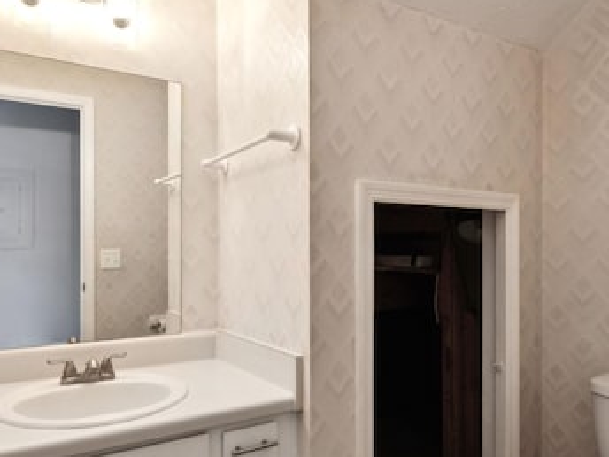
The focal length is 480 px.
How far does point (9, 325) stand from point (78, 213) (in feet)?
1.46

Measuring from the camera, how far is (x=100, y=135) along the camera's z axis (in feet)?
5.74

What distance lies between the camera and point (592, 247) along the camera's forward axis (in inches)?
72.4

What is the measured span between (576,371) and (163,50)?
6.62ft

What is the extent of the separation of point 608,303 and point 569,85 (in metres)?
0.85

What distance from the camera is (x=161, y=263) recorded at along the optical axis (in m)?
1.83

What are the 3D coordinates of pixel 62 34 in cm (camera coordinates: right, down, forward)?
(-85, -68, 168)

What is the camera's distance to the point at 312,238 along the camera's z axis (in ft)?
4.50

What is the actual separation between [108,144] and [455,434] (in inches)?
76.6

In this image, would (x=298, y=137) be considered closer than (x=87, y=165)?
Yes

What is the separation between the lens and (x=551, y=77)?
201cm

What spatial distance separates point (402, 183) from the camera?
1570mm

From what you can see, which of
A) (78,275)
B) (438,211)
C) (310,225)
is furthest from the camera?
(438,211)

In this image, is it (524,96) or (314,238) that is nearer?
(314,238)

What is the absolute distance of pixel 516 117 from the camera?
1.92 metres

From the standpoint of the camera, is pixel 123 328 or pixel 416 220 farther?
pixel 416 220

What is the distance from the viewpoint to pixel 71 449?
41.4 inches

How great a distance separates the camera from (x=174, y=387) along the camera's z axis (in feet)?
4.73

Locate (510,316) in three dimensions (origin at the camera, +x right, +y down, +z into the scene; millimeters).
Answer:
(788, 341, 1855)

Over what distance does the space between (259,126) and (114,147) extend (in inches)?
22.5

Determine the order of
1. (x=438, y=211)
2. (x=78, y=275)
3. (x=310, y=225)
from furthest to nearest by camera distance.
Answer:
1. (x=438, y=211)
2. (x=78, y=275)
3. (x=310, y=225)

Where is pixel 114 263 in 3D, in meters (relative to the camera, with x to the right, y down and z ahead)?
(-0.72, 0.13, 1.76)

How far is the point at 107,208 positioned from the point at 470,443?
1.84 m
